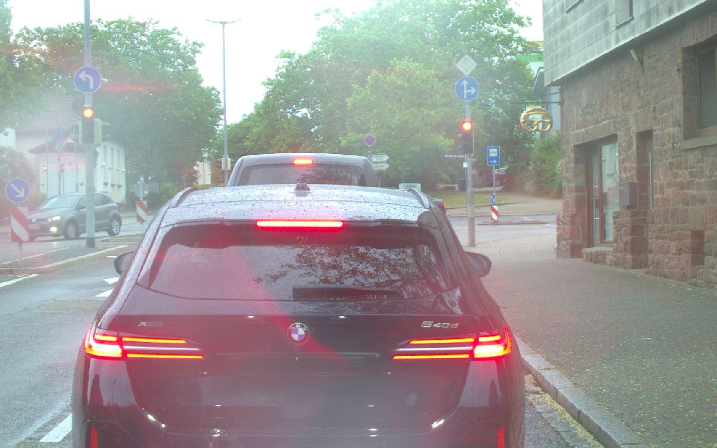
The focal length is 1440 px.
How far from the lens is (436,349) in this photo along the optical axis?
17.6 ft

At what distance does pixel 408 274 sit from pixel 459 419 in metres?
0.57

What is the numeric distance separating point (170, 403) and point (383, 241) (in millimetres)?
996

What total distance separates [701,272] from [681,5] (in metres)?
3.46

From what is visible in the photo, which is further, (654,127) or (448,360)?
(654,127)

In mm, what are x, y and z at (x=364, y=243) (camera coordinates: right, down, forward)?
(23, 72, 5342)

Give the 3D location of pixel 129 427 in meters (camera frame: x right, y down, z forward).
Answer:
(-0.84, 0.74, 5.29)

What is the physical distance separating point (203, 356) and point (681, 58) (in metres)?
15.3

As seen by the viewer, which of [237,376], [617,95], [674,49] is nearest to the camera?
[237,376]

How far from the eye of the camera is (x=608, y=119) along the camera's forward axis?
2411cm

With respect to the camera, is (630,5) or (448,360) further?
(630,5)

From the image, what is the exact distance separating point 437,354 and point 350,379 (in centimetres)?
34

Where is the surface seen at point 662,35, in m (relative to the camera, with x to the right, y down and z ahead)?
(4.31, -2.65, 20.42)

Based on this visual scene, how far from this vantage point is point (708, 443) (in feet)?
26.1

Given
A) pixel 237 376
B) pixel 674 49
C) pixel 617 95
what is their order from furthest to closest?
1. pixel 617 95
2. pixel 674 49
3. pixel 237 376

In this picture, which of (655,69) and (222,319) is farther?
(655,69)

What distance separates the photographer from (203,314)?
5375 millimetres

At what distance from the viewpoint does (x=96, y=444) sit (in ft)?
16.8

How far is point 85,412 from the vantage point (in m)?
5.32

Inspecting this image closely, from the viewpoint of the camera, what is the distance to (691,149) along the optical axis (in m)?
19.3

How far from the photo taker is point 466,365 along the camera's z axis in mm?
5292

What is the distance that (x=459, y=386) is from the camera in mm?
5361

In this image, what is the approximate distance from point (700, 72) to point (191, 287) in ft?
48.6
